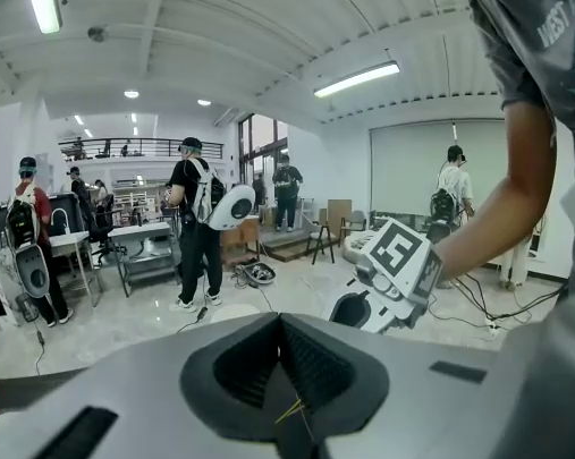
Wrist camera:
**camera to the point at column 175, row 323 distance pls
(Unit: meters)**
Around 1.248 m

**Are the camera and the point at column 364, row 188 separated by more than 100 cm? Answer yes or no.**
Yes

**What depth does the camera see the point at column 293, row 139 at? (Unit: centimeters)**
Around 456.1 cm

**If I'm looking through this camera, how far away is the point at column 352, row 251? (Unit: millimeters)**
Around 2734 mm

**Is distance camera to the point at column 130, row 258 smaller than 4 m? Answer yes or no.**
Yes

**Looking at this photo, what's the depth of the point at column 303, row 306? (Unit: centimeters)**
Around 162.8 cm

